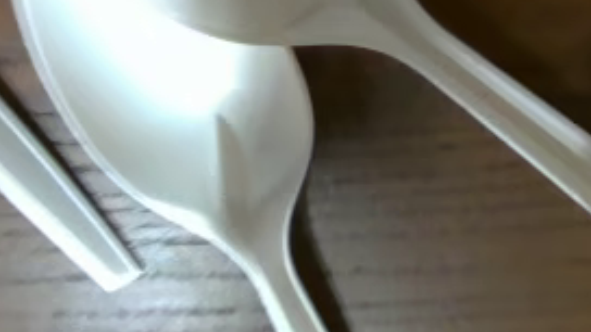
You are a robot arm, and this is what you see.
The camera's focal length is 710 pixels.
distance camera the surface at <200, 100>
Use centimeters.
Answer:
11.8 cm.
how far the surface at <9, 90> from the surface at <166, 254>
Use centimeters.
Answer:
3.9 cm.
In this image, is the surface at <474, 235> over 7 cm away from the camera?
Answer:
Yep.
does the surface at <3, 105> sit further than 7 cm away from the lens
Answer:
Yep.
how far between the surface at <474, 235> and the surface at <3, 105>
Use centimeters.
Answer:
8.4 cm.
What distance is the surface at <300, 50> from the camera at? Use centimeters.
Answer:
11.4 cm.
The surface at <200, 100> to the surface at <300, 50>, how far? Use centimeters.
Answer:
1.8 cm.
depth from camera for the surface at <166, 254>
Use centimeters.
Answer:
13.2 cm.
